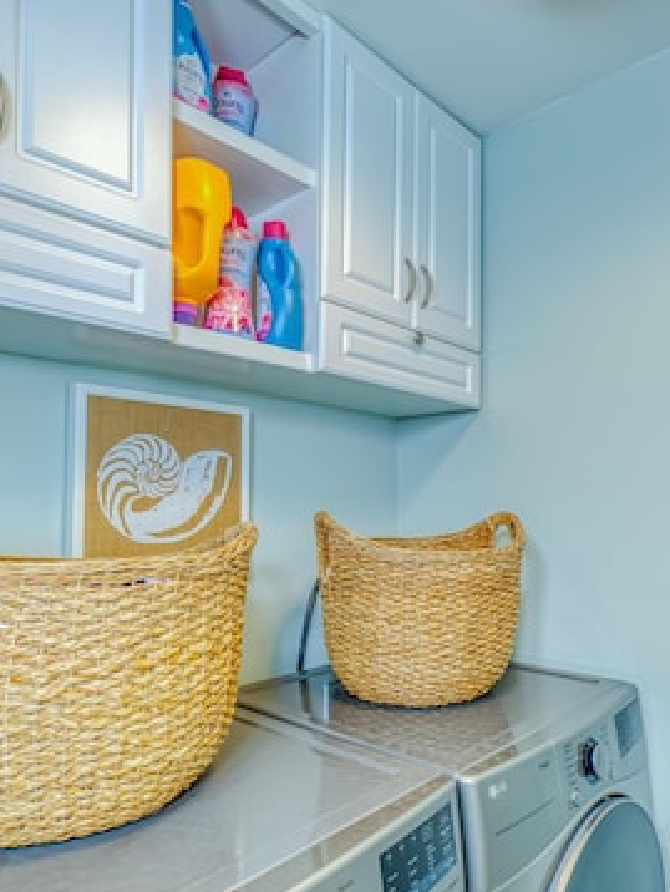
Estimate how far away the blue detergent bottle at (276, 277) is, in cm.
126.4
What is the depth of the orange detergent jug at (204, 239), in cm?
109.1
